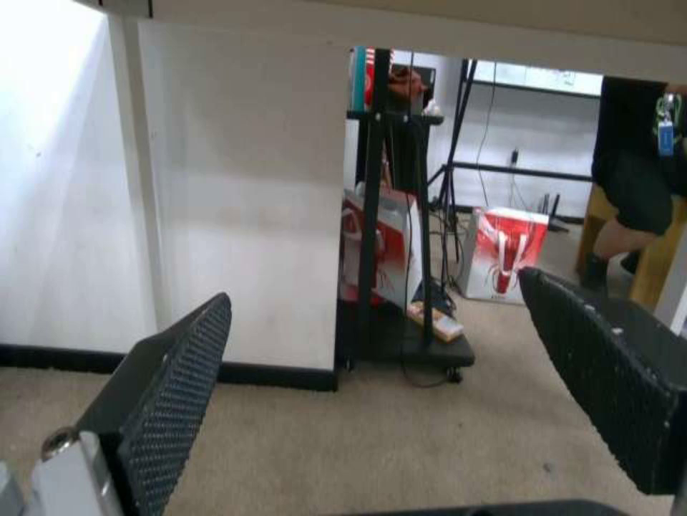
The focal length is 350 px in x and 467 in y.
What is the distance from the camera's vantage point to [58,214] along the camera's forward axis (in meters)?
0.818

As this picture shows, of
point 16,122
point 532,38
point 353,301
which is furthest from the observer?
point 353,301

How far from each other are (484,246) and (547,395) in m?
0.557

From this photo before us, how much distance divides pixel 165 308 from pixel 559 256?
2.219m

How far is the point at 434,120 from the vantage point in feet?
3.107

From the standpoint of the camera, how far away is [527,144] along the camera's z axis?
2.801m

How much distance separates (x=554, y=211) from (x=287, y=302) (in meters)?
2.786

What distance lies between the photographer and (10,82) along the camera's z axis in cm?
73.5

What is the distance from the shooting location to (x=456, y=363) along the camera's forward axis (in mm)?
1016

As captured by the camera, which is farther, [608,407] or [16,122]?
[16,122]

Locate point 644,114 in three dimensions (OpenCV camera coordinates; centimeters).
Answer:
(137.1, -52.5, 157.4)

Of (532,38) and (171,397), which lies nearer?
(171,397)

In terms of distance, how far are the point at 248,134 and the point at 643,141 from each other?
5.938 ft

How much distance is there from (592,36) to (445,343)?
67.5 centimetres

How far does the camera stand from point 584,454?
2.820ft

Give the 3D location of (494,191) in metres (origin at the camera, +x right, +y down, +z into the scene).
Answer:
(1.219, -0.454, 2.827)

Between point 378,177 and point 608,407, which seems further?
point 378,177

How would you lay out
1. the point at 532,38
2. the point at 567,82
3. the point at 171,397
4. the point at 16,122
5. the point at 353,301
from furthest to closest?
the point at 567,82 > the point at 353,301 > the point at 16,122 > the point at 532,38 > the point at 171,397

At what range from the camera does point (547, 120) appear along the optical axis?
9.042 feet

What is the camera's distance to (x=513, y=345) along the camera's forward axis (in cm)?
124.7

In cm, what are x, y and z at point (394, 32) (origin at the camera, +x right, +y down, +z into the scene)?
(8.9, -31.5, 62.0)

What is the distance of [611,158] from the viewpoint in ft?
5.364

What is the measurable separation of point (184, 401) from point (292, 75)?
75.3cm
